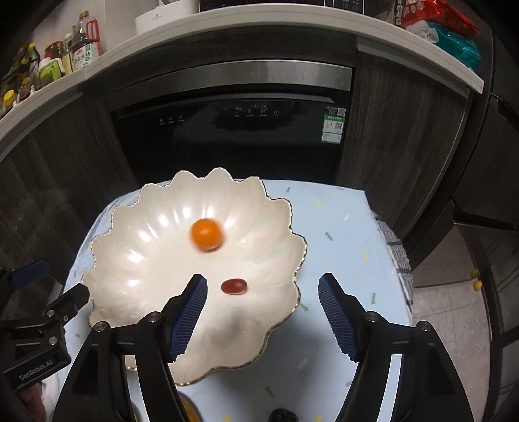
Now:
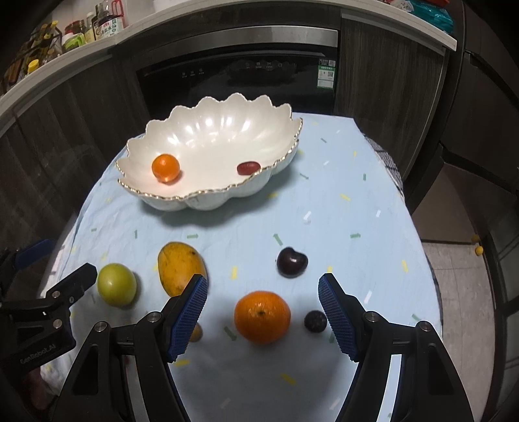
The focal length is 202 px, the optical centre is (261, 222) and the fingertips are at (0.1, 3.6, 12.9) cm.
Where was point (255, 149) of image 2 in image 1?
[243, 259]
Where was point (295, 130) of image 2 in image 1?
[298, 248]
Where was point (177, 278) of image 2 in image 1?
out of view
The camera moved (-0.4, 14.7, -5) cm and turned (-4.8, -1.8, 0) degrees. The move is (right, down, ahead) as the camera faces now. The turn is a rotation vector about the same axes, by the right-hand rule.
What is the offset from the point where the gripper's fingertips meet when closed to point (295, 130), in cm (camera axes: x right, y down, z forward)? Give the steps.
Same point in image 1: (298, 248)
Lens distortion: too large to triangulate
Depth by eye ≈ 25.4 cm
Right of the camera ≈ 4.5 cm
Down from the camera ≈ -12.7 cm
From the fingertips = (right, down, depth) − fingertips = (4.5, -12.7, 25.4) − (0.1, 3.6, 12.9) = (4.4, -16.3, 12.5) cm
Would the fingertips close on that exact spot? no
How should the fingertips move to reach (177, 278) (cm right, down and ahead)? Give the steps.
Same point in image 1: out of view, so can't triangulate
Depth by eye ≈ 16.5 cm
Right of the camera ≈ -7.6 cm
Down from the camera ≈ 5.0 cm
From the fingertips = (right, down, depth) − fingertips = (-7.6, 5.0, 16.5) − (0.1, 3.6, 12.9) = (-7.7, 1.4, 3.6) cm
Would the fingertips close on that exact spot? no
